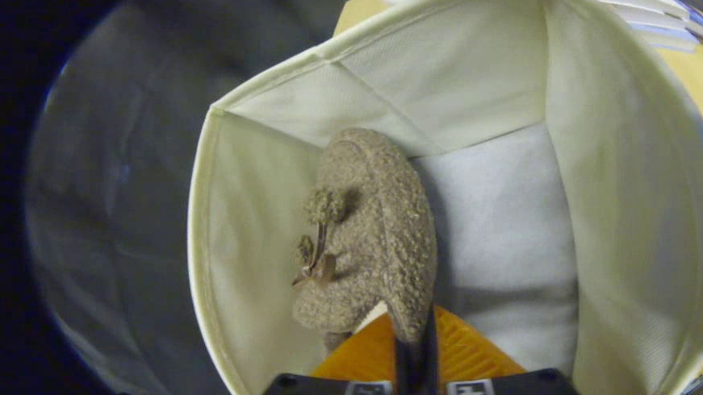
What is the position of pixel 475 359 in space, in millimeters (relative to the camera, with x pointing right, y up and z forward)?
(43, -71, 74)

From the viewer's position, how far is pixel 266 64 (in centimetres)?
51.1

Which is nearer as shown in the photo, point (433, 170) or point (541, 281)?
point (541, 281)

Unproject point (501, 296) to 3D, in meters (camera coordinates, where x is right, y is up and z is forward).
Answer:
(0.107, -0.085, 0.160)

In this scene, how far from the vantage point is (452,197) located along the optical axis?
0.654ft

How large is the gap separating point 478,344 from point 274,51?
0.68m

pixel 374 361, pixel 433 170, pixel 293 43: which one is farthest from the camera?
pixel 293 43

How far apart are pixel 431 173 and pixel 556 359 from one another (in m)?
0.21

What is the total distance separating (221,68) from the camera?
41.6 centimetres

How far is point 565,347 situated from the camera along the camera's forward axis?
0.388 feet

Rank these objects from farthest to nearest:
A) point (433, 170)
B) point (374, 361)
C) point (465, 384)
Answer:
1. point (433, 170)
2. point (374, 361)
3. point (465, 384)

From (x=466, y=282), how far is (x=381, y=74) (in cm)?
17.4

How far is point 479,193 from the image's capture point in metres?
0.19

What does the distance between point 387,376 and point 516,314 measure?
0.447ft

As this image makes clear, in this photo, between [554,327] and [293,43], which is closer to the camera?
[554,327]

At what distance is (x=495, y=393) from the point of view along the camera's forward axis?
4.7 centimetres

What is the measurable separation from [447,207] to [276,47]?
58.5 centimetres

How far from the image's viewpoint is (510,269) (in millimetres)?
161

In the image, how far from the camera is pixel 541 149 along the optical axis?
0.16 meters

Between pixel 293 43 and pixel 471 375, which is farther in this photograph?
pixel 293 43

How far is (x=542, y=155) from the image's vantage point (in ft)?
0.53

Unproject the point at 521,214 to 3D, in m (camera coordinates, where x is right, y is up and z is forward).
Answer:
(0.123, -0.013, 0.165)

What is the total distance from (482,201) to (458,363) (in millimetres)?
145
